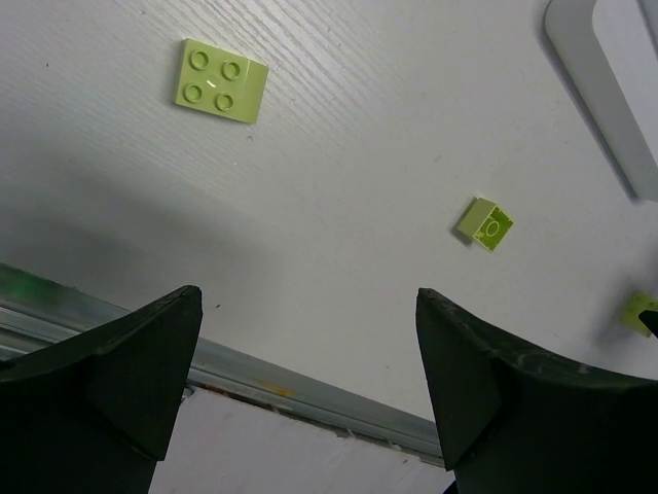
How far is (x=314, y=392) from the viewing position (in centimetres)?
35.6

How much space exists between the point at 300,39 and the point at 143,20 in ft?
0.274

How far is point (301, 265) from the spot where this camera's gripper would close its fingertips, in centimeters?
14.2

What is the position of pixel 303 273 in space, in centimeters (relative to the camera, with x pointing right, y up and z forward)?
(-1.3, -1.6, 29.5)

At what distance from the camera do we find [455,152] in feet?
1.007

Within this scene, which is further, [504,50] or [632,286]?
[632,286]

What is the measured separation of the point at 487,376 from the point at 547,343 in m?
0.453

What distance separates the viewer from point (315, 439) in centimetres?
36.4

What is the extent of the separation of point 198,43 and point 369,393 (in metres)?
0.315

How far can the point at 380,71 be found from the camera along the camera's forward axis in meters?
0.258

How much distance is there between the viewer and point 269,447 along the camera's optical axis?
0.345m

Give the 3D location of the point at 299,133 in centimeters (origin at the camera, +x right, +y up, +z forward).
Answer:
(-1.4, 7.4, 25.3)

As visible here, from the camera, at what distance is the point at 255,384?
1.080 ft

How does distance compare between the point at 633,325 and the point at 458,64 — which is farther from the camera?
the point at 633,325

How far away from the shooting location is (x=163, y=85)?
0.699 ft

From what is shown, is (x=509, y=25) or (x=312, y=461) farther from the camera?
(x=312, y=461)

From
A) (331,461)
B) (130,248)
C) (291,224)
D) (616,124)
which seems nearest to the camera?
(130,248)

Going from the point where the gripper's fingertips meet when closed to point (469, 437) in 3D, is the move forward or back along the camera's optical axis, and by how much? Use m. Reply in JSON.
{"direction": "back", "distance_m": 0.054}

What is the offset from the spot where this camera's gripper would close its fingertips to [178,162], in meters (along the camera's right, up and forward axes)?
(-0.077, 0.068, 0.081)

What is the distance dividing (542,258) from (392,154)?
220mm

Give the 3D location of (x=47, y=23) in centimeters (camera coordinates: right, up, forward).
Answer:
(-12.6, 10.5, 18.5)

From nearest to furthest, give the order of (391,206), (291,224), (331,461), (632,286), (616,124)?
1. (291,224)
2. (391,206)
3. (616,124)
4. (331,461)
5. (632,286)

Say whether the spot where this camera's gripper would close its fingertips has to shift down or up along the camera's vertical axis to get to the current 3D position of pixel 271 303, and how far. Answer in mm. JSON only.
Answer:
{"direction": "down", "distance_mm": 21}

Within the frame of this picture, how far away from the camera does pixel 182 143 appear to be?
228mm

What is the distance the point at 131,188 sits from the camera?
226mm

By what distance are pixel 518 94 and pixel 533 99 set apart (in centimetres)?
1.8

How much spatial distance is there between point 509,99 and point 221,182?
227 mm
